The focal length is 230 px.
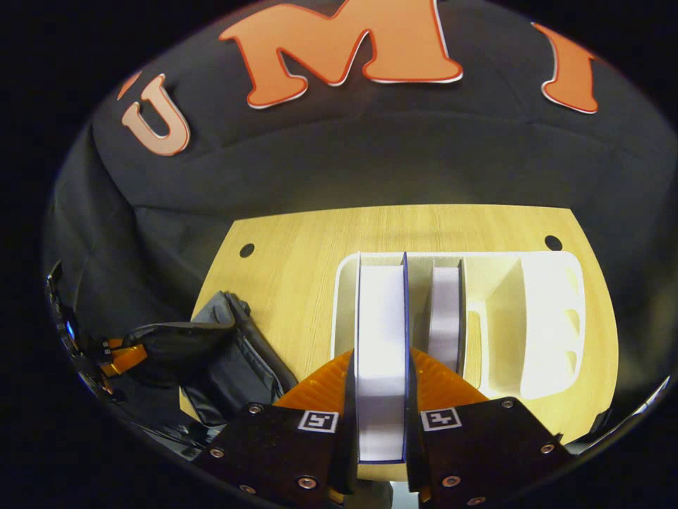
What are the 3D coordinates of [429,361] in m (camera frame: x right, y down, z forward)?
(0.053, 0.075, 0.116)

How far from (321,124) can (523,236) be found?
542mm

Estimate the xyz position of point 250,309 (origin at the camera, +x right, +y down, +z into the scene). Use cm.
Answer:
(-23.5, 15.7, 54.5)

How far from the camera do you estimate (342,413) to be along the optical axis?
72 millimetres

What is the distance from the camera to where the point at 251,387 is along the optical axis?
1.205 feet

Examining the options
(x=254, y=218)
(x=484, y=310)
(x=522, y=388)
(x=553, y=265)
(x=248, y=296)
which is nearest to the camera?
(x=522, y=388)

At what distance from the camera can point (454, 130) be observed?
327 mm

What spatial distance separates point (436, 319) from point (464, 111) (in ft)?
1.288

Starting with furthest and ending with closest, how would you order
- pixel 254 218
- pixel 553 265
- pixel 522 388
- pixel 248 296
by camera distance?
pixel 254 218 > pixel 248 296 > pixel 553 265 > pixel 522 388

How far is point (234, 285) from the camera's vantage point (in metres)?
0.624

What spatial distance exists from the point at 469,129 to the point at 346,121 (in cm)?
23.4

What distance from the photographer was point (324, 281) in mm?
528

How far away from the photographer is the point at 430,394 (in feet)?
0.262

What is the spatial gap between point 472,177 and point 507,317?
0.361m

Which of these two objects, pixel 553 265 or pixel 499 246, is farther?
pixel 499 246

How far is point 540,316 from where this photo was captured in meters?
0.196

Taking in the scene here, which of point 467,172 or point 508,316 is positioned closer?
point 508,316

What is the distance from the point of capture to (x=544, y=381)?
15.2 cm

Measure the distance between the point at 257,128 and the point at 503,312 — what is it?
60.7 cm

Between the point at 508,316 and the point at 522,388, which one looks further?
the point at 508,316

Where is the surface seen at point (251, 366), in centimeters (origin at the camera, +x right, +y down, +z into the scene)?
(-18.5, 24.6, 37.7)

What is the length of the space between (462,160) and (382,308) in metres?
0.428

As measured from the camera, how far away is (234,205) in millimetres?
688
